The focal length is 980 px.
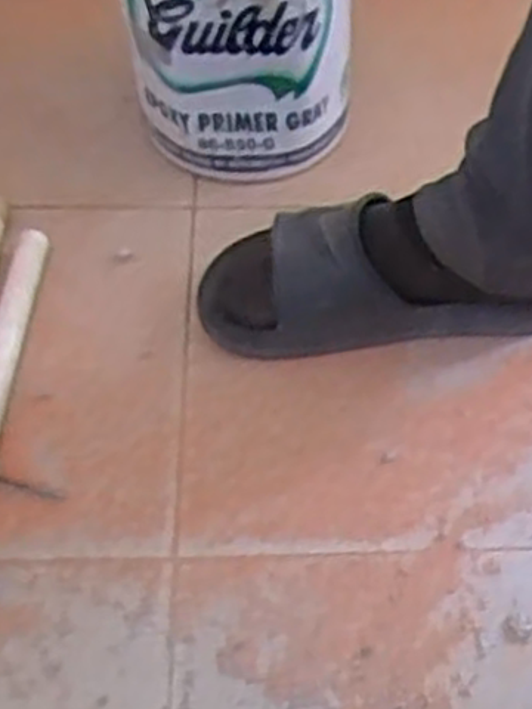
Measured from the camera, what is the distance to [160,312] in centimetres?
74.6

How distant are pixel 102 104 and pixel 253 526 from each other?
44.7cm

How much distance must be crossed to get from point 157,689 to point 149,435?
179 mm

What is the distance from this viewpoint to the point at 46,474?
0.656 metres

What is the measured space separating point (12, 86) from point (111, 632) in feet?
1.770

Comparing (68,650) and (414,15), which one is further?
(414,15)

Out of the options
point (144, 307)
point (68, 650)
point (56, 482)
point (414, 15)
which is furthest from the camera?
point (414, 15)

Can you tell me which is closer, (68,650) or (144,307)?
(68,650)

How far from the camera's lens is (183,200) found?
0.825 meters

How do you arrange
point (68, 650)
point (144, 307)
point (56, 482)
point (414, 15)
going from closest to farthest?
point (68, 650) → point (56, 482) → point (144, 307) → point (414, 15)

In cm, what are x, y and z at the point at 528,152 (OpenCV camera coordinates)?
(14.6, -11.0, 55.7)

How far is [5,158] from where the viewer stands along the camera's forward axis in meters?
0.846

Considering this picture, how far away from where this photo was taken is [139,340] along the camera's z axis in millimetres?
731

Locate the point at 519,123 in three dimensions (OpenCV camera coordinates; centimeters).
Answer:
(14.0, -12.6, 55.8)

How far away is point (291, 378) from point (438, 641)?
22.0 centimetres

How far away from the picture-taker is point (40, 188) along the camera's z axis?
0.833 meters

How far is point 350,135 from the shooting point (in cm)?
83.9

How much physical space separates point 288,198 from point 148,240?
11.5 centimetres

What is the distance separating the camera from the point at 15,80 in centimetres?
93.8

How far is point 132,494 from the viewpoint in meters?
0.639

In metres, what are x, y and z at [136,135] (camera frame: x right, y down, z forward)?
(-0.105, -0.178, 0.881)

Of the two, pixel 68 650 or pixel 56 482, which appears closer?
pixel 68 650

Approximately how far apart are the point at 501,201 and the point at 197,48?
0.919ft
